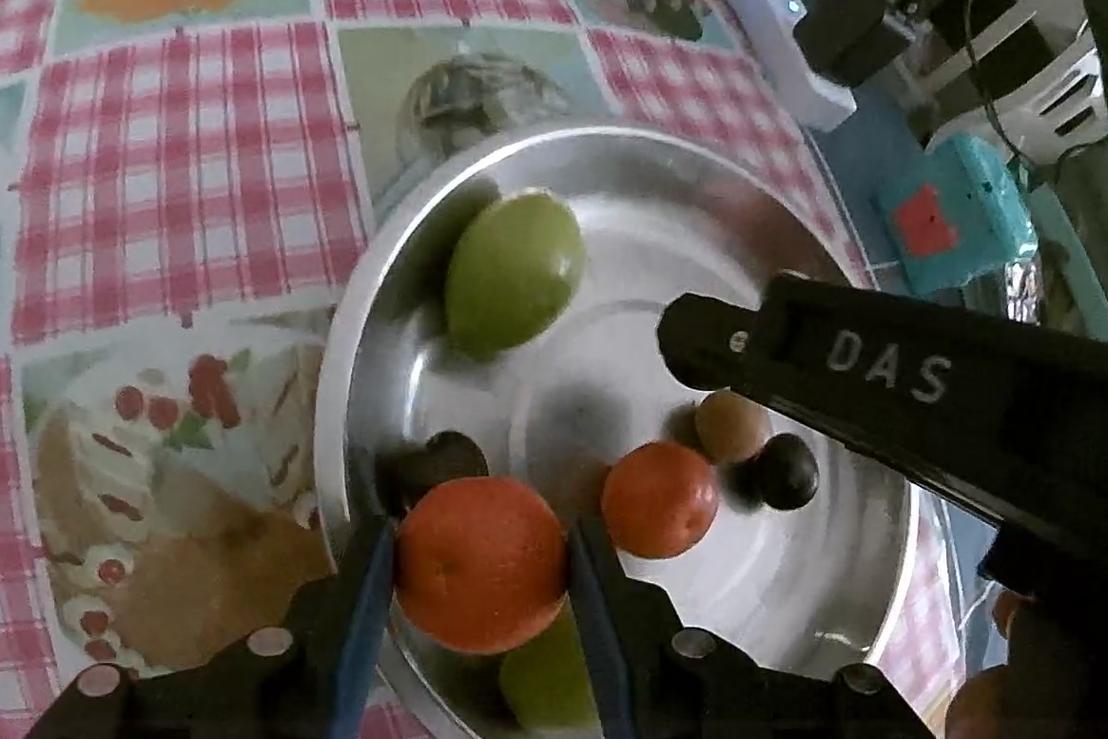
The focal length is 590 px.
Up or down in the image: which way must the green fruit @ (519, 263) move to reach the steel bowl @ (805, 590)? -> down
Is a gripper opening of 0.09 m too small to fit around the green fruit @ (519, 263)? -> No
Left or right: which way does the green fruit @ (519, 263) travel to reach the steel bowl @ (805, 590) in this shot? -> right
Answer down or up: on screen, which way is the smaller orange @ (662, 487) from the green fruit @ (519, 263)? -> down
